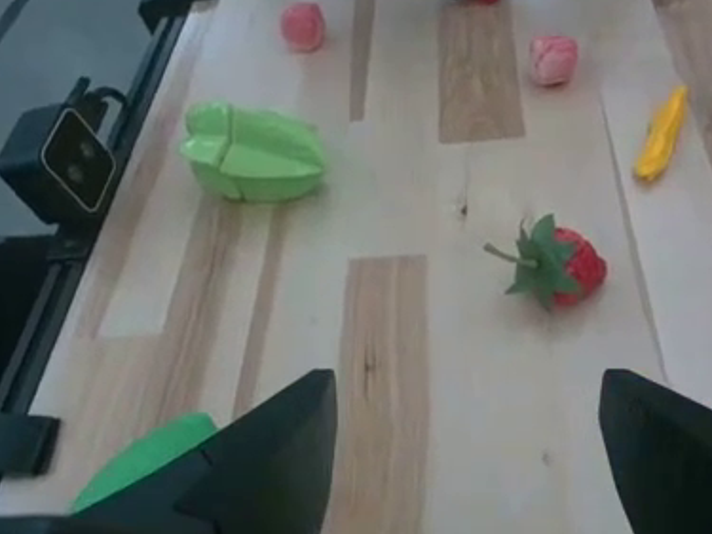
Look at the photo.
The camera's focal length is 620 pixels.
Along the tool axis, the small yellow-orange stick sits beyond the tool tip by 226 mm.
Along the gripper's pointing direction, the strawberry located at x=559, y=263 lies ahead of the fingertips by 138 mm.
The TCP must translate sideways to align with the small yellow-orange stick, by 120 mm to the right.
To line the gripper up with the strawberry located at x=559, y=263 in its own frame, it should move 48 mm to the right and 20 mm down.
